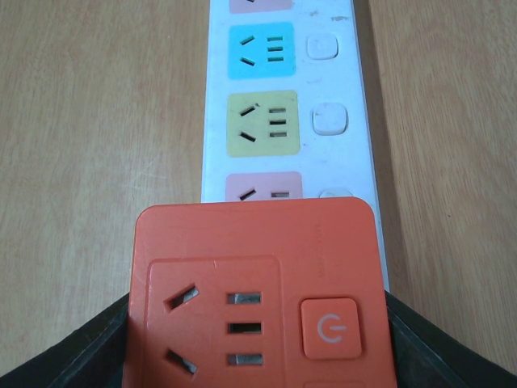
If a person carried the orange plug to the blue block at (261, 50), would they be moving it farther from the camera or closer to the camera?
farther
To bring the orange plug over to the blue block at (261, 50), does the robot need to move it down or up in the image?
up
